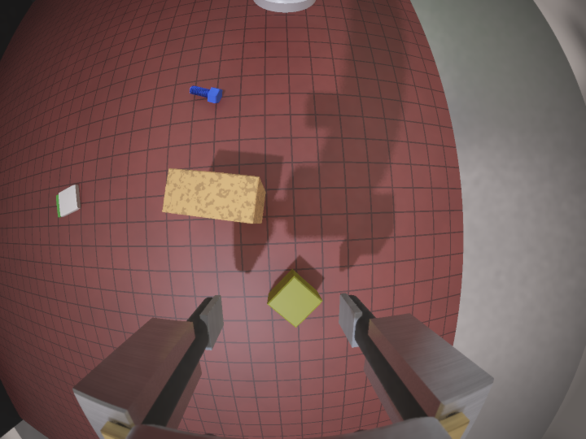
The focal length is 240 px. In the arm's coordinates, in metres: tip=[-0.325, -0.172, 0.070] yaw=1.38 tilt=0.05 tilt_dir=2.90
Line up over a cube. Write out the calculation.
Cube: at (294, 298)
Spot straight below the gripper: (280, 297)
Offset right in the picture ~ 0.011 m
Offset up in the picture ~ -0.001 m
Picture right, in the arm's axes = (cos(yaw), sin(yaw)) = (cos(1.38), sin(1.38)) = (0.190, 0.982)
Picture up, in the arm's axes = (-sin(yaw), cos(yaw)) = (-0.982, 0.190)
Move = offset right * picture right + offset up * picture up = 0.011 * (0.190, 0.982) + (-0.001) * (-0.982, 0.190) = (0.003, 0.011) m
Goal = tip + move = (-0.325, -0.172) + (0.003, 0.011) = (-0.322, -0.161) m
Distance to move = sqrt(0.003**2 + 0.011**2) = 0.011 m
Already lined up (within 0.02 m)? 0.011 < 0.02, so yes
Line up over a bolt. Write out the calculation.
Bolt: at (211, 94)
Spot straight below the gripper: (280, 297)
Offset right in the picture ~ -0.069 m
Offset up in the picture ~ 0.193 m
Picture right, in the arm's axes = (cos(yaw), sin(yaw)) = (cos(1.38), sin(1.38)) = (0.190, 0.982)
Picture up, in the arm's axes = (-sin(yaw), cos(yaw)) = (-0.982, 0.190)
Move = offset right * picture right + offset up * picture up = -0.069 * (0.190, 0.982) + 0.193 * (-0.982, 0.190) = (-0.203, -0.031) m
Goal = tip + move = (-0.325, -0.172) + (-0.203, -0.031) = (-0.528, -0.203) m
Distance to move = sqrt((-0.203)**2 + (-0.031)**2) = 0.205 m
Already lined up (within 0.02 m)? 0.205 >= 0.02, so no
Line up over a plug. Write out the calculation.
Plug: at (68, 201)
Spot straight below the gripper: (280, 297)
Offset right in the picture ~ -0.266 m
Offset up in the picture ~ 0.092 m
Picture right, in the arm's axes = (cos(yaw), sin(yaw)) = (cos(1.38), sin(1.38)) = (0.190, 0.982)
Picture up, in the arm's axes = (-sin(yaw), cos(yaw)) = (-0.982, 0.190)
Move = offset right * picture right + offset up * picture up = -0.266 * (0.190, 0.982) + 0.092 * (-0.982, 0.190) = (-0.141, -0.244) m
Goal = tip + move = (-0.325, -0.172) + (-0.141, -0.244) = (-0.466, -0.416) m
Distance to move = sqrt((-0.141)**2 + (-0.244)**2) = 0.282 m
Already lined up (within 0.02 m)? 0.282 >= 0.02, so no
